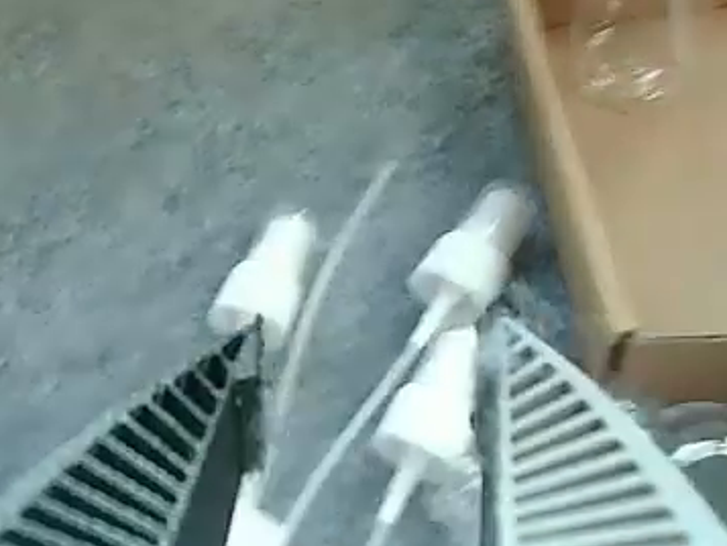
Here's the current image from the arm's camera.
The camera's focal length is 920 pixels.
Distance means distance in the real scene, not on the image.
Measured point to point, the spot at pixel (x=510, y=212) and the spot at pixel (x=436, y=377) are 58 mm apart.
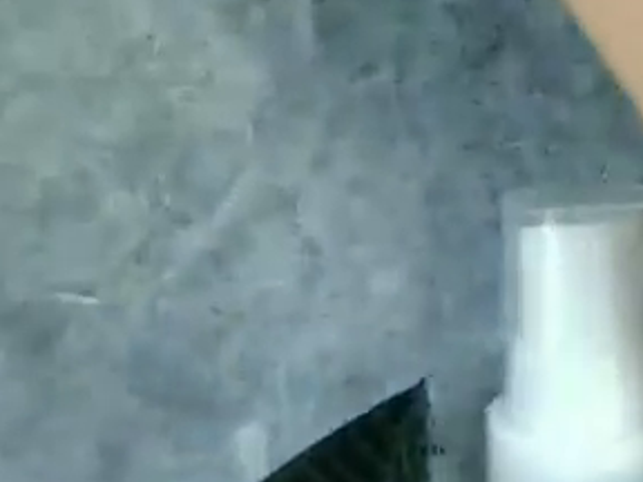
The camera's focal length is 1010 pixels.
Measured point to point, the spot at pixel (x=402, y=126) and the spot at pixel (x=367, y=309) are 23 mm apart.
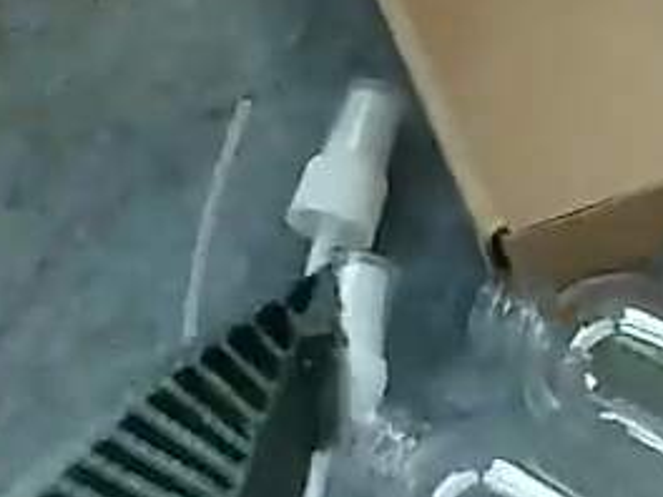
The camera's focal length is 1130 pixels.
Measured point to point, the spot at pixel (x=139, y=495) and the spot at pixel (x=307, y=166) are 192 mm apart.
